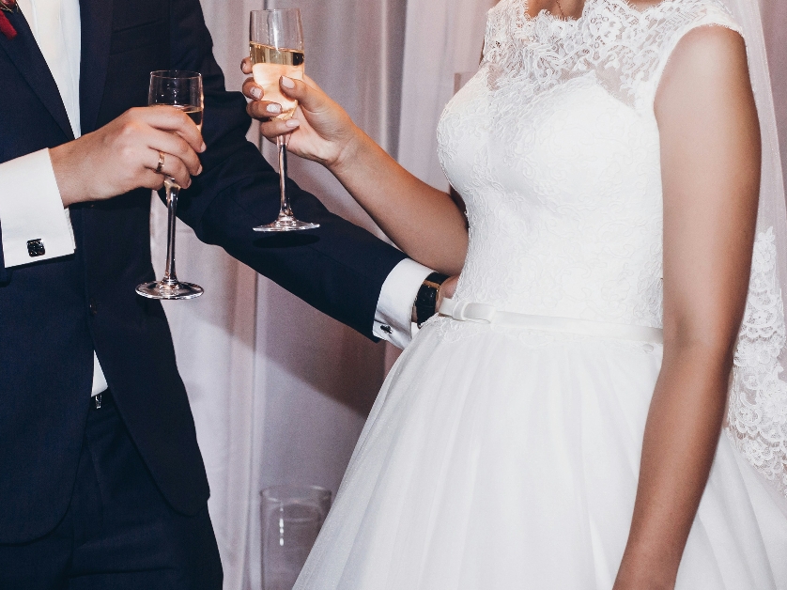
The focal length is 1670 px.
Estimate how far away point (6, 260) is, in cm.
163.4
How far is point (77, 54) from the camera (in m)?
1.758
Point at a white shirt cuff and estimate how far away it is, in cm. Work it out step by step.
Position in the image: (32, 211)
Opposite edges: (24, 156), (39, 260)
Size in the image = sqrt((39 - 24)^2 + (260 - 156)^2) = 105 px
Actual size ≈ 10.2 cm
Distance from the camera = focal length * actual size / size in the image = 1670 * 10.2 / 105 = 162.2 cm
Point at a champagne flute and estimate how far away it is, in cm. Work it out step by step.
Position in the image: (194, 108)
Opposite edges: (167, 298), (179, 72)
Size in the image = sqrt((179 - 167)^2 + (298 - 72)^2) = 226 px
Actual size ≈ 22.0 cm
Distance from the camera = focal length * actual size / size in the image = 1670 * 22.0 / 226 = 162.6 cm
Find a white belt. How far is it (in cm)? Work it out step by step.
Position in the image: (546, 323)
Opposite edges: (439, 308), (659, 337)
Size in the image = sqrt((659 - 439)^2 + (337 - 308)^2) = 222 px
Actual size ≈ 21.5 cm
Distance from the camera = focal length * actual size / size in the image = 1670 * 21.5 / 222 = 161.7 cm
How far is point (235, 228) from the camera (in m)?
1.895
